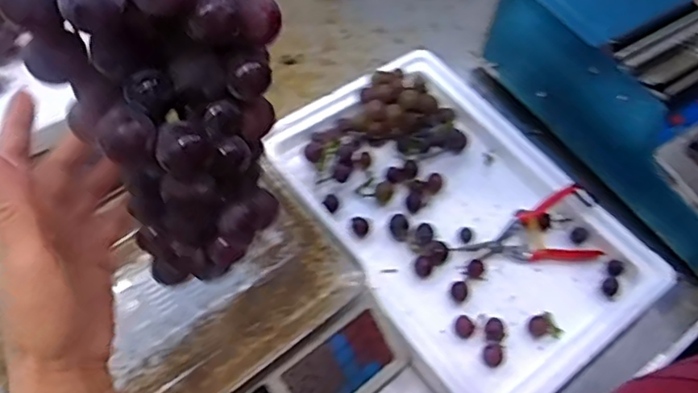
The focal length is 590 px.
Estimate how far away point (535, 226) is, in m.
0.691
